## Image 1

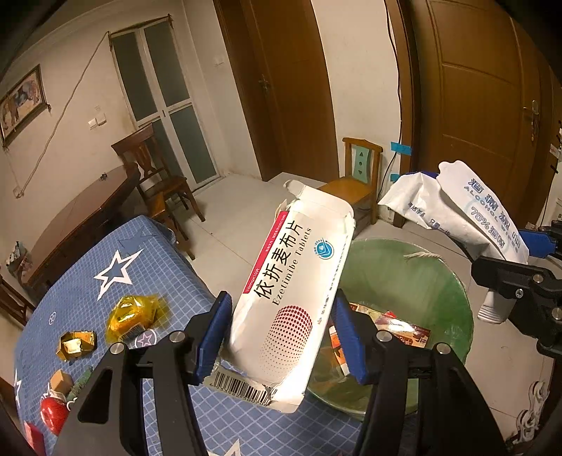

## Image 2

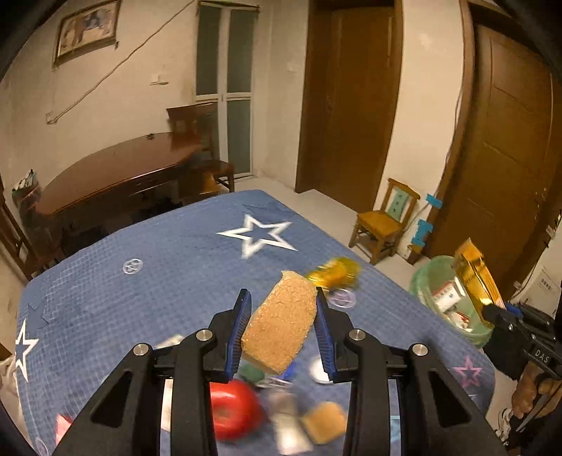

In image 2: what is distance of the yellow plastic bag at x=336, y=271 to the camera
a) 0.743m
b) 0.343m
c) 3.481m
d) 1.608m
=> b
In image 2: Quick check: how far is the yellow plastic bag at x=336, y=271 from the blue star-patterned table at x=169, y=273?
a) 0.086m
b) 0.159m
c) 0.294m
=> c
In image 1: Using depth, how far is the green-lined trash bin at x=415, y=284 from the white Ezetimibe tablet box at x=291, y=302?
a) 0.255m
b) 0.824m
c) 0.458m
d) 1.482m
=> a
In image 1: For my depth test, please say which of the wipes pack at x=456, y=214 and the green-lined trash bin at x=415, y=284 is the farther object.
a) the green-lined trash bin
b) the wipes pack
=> a
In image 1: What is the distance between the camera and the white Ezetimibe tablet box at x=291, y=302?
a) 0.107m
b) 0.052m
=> a
